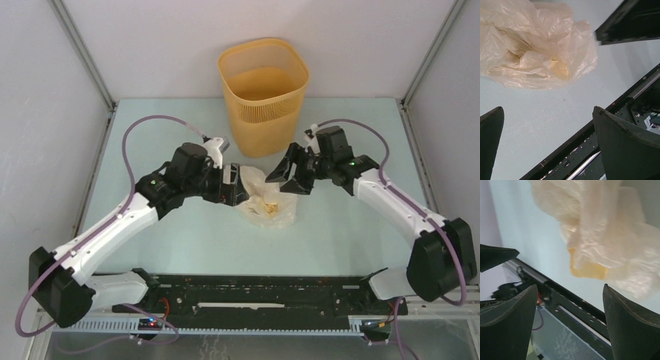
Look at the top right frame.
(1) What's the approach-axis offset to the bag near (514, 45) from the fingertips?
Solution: 12.7 cm.
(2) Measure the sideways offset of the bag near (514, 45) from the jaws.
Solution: Left by 5.2 cm.
